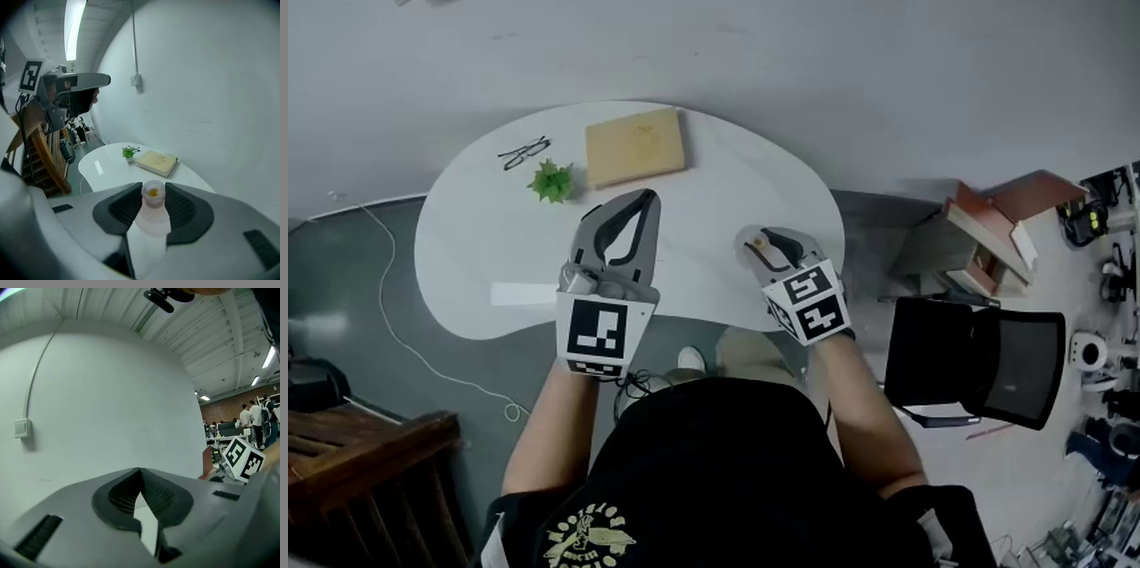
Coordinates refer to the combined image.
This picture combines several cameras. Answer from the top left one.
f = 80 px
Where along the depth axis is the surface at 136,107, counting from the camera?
Looks like 0.731 m.

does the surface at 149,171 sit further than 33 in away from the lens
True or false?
false

